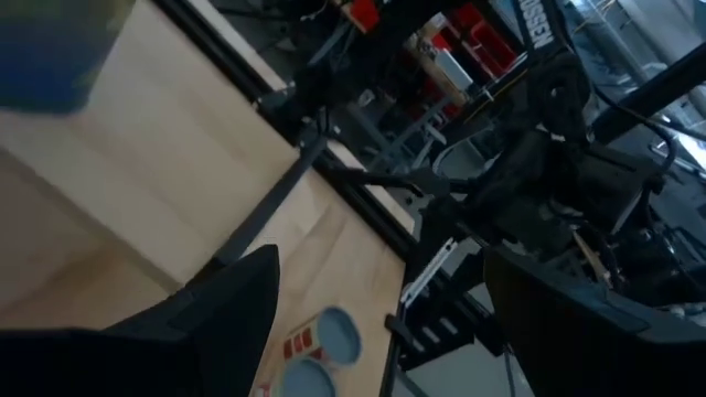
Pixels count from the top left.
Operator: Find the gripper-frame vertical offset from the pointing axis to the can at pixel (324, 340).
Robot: down: 20.3 cm
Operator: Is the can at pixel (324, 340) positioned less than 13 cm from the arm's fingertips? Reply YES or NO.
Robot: NO
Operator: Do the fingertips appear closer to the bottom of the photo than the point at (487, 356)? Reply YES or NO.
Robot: NO
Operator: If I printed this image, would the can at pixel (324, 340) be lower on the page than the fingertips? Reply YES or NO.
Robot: YES
